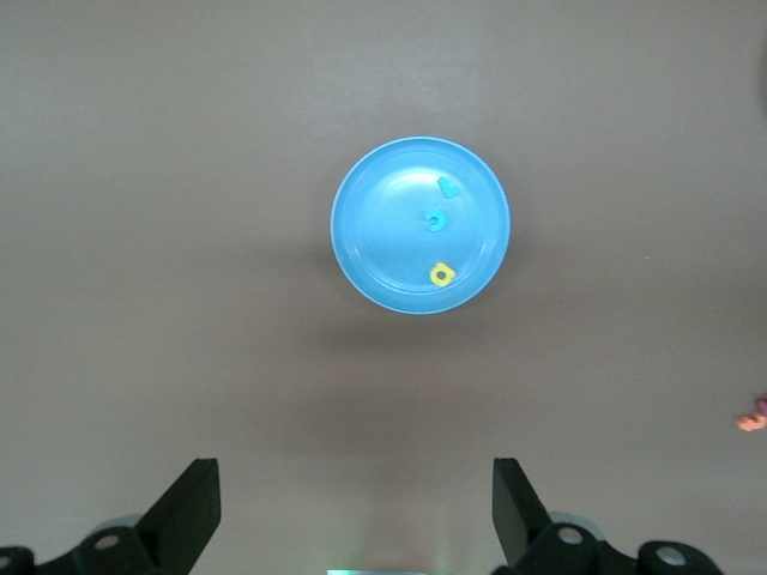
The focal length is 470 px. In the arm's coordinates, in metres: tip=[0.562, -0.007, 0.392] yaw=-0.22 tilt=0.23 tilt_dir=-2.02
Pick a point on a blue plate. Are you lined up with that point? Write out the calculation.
Blue plate: at (384, 247)
Going straight down, the gripper lands at: (394, 242)
Offset right in the image ~ -0.012 m
Offset up in the image ~ -0.005 m
Image right, in the arm's axes = (cos(yaw), sin(yaw)) = (cos(-0.22), sin(-0.22)) = (0.976, -0.218)
Image up, in the arm's axes = (-sin(yaw), cos(yaw)) = (0.218, 0.976)
Move = offset right * image right + offset up * image up = -0.012 * (0.976, -0.218) + (-0.005) * (0.218, 0.976) = (-0.013, -0.002) m
Target = tip + move = (0.562, -0.007) + (-0.013, -0.002) = (0.549, -0.009) m
Length of the move = sqrt((-0.013)**2 + (-0.002)**2) = 0.013 m
Lined up (within 0.02 m)? 0.013 < 0.02, so yes
